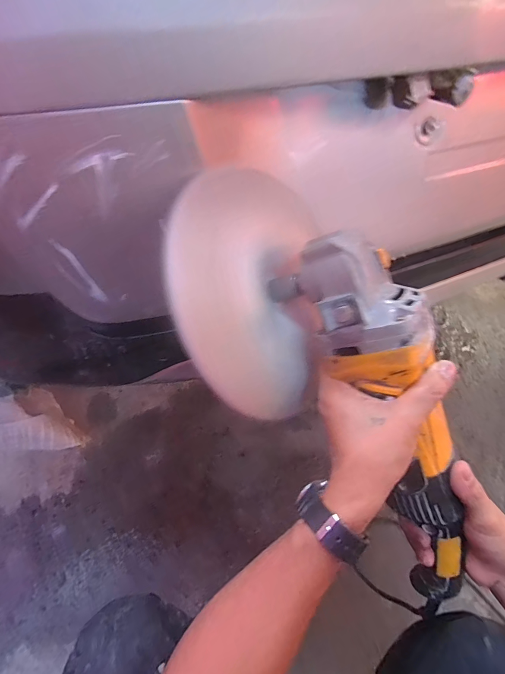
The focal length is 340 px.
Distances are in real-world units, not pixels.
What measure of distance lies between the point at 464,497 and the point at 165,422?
0.79 metres

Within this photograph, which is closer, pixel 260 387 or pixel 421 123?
pixel 260 387

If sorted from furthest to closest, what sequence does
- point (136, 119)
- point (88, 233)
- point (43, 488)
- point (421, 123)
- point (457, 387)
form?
point (457, 387) > point (43, 488) > point (421, 123) > point (88, 233) > point (136, 119)

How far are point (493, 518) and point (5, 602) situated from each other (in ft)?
2.81

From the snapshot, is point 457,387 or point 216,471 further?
point 457,387

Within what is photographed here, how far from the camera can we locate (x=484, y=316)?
120.2cm

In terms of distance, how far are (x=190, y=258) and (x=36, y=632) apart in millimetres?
789

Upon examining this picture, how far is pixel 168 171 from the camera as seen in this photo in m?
0.29

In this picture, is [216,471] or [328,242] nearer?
[328,242]

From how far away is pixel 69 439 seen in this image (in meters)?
0.72

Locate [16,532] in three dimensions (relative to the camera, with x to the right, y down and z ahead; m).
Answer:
(-0.513, 0.425, 0.745)

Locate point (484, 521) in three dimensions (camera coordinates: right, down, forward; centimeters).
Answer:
(20.3, 16.1, 30.0)

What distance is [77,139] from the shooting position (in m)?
0.27

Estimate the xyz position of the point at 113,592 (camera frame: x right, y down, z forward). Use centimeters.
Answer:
(-27.3, 50.1, 67.4)

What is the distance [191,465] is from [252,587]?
25.31 inches

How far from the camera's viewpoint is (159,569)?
698mm

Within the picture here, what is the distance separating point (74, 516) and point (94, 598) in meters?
0.18

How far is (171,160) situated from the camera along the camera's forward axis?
0.29 meters

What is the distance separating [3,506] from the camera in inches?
31.04

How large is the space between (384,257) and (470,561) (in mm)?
305

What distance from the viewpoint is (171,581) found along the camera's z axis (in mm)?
677

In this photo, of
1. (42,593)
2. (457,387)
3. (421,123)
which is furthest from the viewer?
(457,387)

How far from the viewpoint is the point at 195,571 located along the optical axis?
69.3 centimetres
